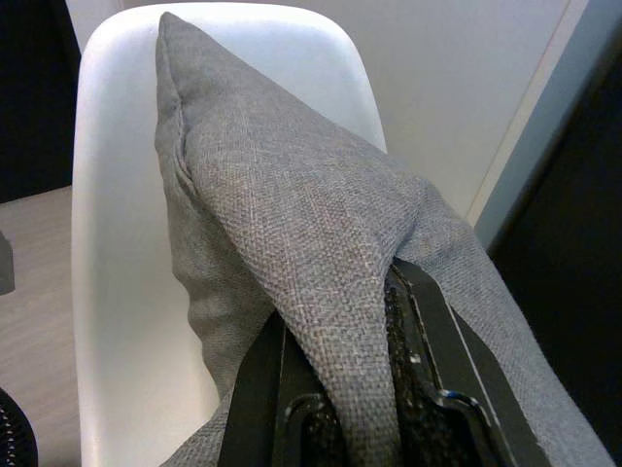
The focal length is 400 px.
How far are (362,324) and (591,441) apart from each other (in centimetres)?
6.9

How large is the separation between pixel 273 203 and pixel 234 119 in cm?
7.5

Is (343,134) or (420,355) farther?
(343,134)

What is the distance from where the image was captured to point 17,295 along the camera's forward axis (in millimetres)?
990

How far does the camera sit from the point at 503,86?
41.5cm

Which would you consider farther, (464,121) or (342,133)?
(464,121)

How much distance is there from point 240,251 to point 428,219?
66mm

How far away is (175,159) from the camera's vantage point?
0.15 meters

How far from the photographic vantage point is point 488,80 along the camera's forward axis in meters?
0.42

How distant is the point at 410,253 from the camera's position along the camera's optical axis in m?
0.10

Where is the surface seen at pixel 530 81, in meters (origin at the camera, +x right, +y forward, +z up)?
(0.221, 0.402, 0.157)

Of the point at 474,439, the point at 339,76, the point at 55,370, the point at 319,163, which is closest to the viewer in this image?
the point at 474,439

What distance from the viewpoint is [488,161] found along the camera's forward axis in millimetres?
463

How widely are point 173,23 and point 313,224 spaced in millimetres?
230

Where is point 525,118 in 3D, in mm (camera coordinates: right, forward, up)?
(234, 436, 129)

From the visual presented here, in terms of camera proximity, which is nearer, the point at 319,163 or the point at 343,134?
the point at 319,163

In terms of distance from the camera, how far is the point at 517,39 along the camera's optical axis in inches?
15.33

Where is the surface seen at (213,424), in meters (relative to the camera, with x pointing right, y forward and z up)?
(-0.019, 0.073, -0.035)

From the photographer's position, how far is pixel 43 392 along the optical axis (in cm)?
83.9

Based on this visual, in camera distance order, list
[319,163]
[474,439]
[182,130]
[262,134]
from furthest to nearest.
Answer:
[182,130]
[262,134]
[319,163]
[474,439]

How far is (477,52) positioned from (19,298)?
113.0cm

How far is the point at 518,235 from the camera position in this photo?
1.993 feet

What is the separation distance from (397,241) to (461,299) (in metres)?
0.03
